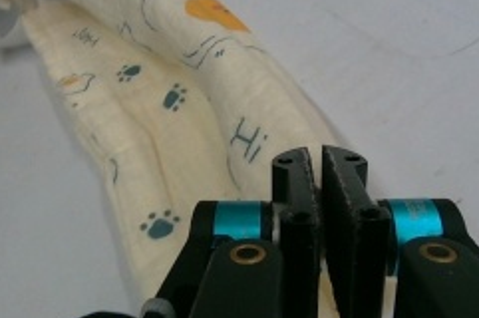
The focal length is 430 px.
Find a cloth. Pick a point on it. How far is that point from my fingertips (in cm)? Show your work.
Where the fingertips would meet: pixel (304, 193), depth ≈ 11.2 cm
Cloth: pixel (187, 106), depth ≈ 22.8 cm
Ahead = object depth - fingertip depth = 22.8 - 11.2 = 11.6 cm
Right of the fingertips ≈ -5.2 cm
Down from the fingertips ≈ -3.9 cm
Distance = sqrt(ahead^2 + right^2 + down^2) = sqrt(11.6^2 + (-5.2)^2 + (-3.9)^2) = 13.3 cm
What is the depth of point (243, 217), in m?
0.087
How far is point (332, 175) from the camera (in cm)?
10.0
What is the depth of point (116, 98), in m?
0.245
